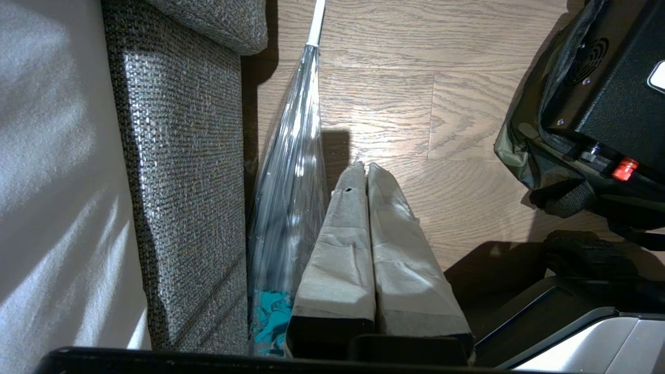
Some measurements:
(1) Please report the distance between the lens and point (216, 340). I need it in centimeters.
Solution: approx. 34.8 centimetres
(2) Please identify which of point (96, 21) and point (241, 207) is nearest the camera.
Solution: point (96, 21)
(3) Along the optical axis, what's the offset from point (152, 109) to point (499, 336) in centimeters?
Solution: approx. 13.3 centimetres
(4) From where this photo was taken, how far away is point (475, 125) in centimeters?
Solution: approx. 51.6 centimetres
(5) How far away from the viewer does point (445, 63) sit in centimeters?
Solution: approx. 50.1 centimetres
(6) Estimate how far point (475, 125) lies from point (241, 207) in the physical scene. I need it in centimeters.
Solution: approx. 37.0 centimetres
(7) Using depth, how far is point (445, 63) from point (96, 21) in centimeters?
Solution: approx. 44.7 centimetres
